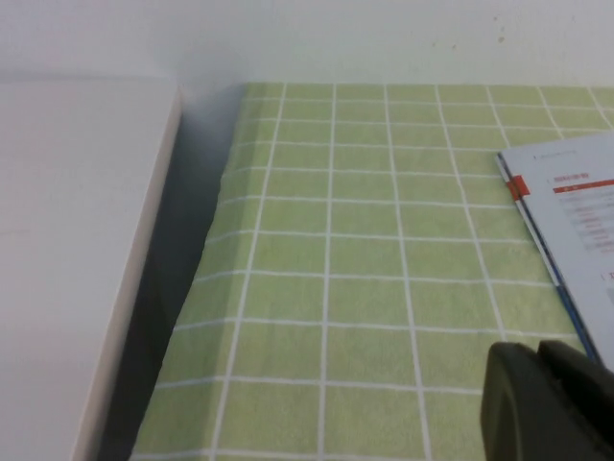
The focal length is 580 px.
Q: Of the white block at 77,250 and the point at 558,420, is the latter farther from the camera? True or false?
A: false
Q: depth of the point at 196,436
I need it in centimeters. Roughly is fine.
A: about 28 cm
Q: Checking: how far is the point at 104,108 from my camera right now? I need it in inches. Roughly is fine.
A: about 22 in
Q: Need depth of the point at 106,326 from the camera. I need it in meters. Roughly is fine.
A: about 0.33 m
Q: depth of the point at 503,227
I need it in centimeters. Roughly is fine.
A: about 40 cm
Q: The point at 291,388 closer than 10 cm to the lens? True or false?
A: false
